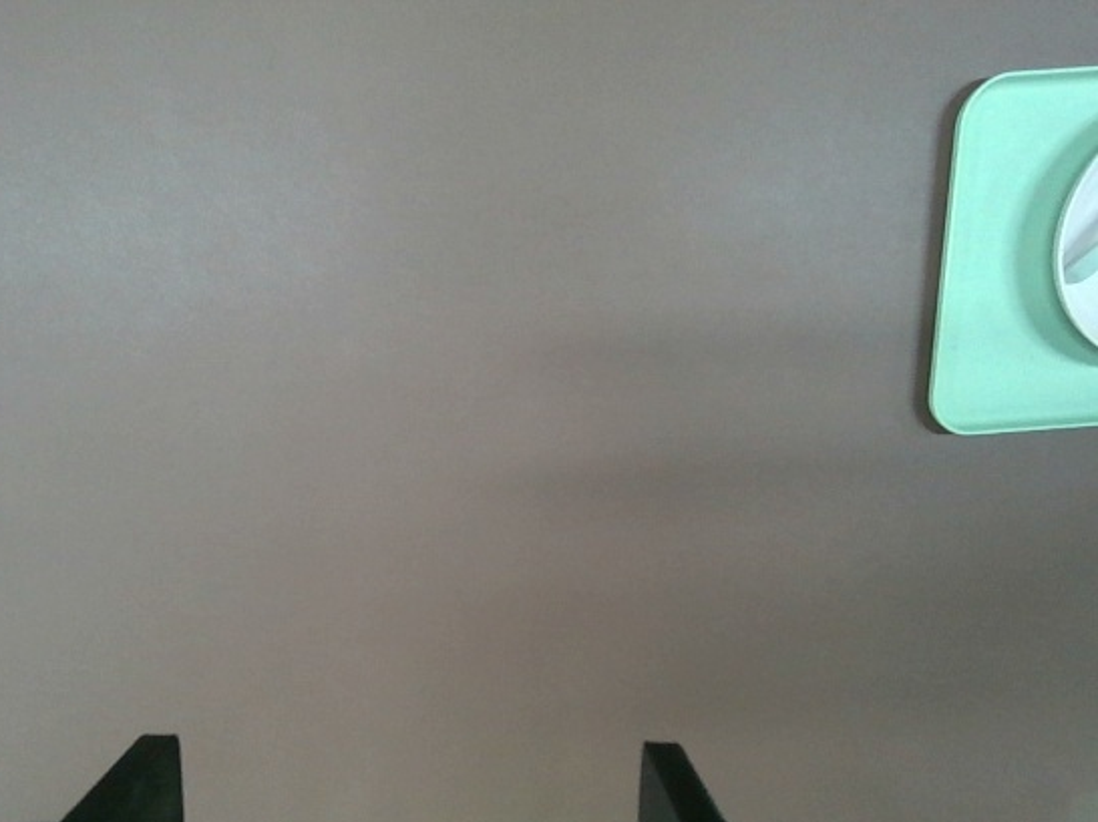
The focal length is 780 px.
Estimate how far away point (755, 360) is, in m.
0.612
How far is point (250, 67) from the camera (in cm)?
54.4
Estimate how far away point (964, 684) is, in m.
0.692
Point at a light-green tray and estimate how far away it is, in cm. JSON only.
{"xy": [1014, 370], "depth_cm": 62.0}
